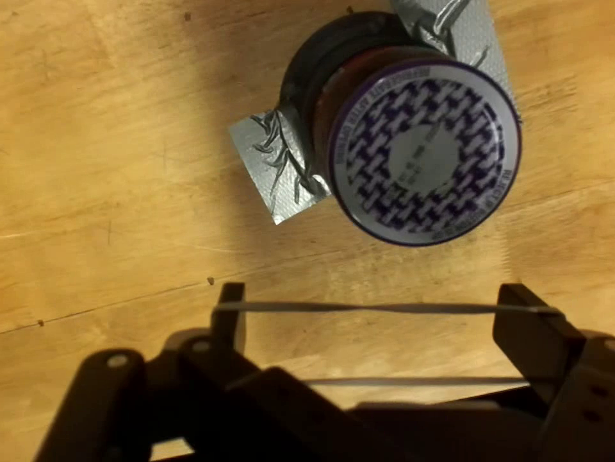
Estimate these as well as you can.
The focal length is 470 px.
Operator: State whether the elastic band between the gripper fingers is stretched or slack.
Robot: Stretched taut
Operator: I'm wondering how far the upright jar at pixel (413, 145) is from pixel (34, 432). Use a full sentence.
Robot: The 3D distance between pixel (34, 432) and the upright jar at pixel (413, 145) comes to 379 mm.
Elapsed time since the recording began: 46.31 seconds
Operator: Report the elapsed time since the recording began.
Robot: The elapsed time since the recording began is 46.31 seconds.
Operator: quick check: the upright jar at pixel (413, 145) or pixel (197, 287) closer to cam? Use a full sentence.
Robot: Of the upright jar at pixel (413, 145) and pixel (197, 287), the lower depth value goes to the upright jar at pixel (413, 145).
Operator: Need to know the nearer one: pixel (468, 225) or pixel (35, 231). Use a full sentence.
Robot: Of pixel (468, 225) and pixel (35, 231), nearest the camera position is pixel (468, 225).
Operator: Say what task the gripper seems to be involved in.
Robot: The gripper seems to be holding a rubber band stretched open, perhaps to place it around the nearby jar.
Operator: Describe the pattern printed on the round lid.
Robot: The lid has a dark purple and white woven, basket-like pattern around a plain pale center.
